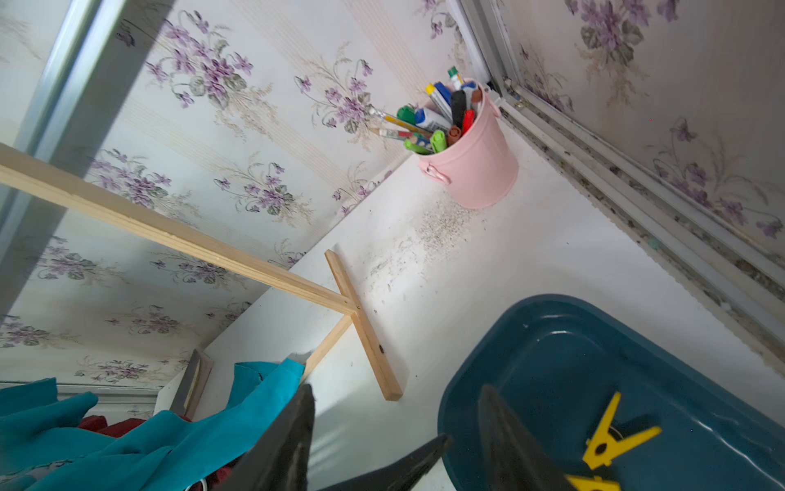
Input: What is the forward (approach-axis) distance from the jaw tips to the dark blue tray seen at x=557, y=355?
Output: 4.8 inches
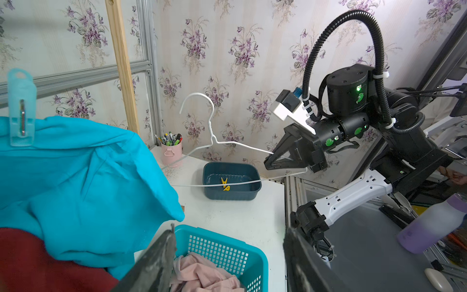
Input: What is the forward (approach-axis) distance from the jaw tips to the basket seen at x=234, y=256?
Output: 8.1 inches
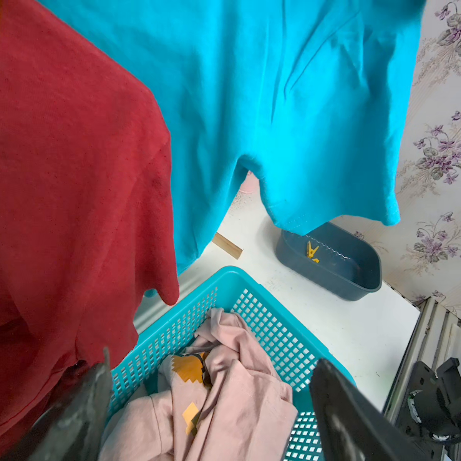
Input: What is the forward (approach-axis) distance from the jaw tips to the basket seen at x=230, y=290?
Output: 11.8 inches
